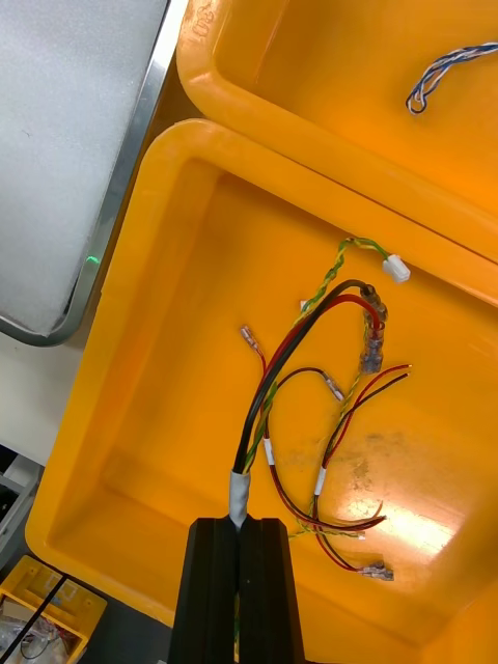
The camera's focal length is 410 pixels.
1. How far is the spot at (244, 107) away from the spot at (161, 656), in centimetres? A rough figure will do.
217 cm
2. Depth reading at the spot at (161, 656), in centimetres? A rough figure will do.
172 cm
3. Looking at this photo, is the spot at (244, 107) or the spot at (392, 288) farther from where the picture was taken?
the spot at (392, 288)
4. Give me the direct distance from the spot at (194, 387) to the spot at (47, 110). (Unit: centimetres) A rough figure will do.
19 cm
5. please estimate depth for the spot at (194, 387)
(Unit: centimetres) A rough figure will do.
29 cm
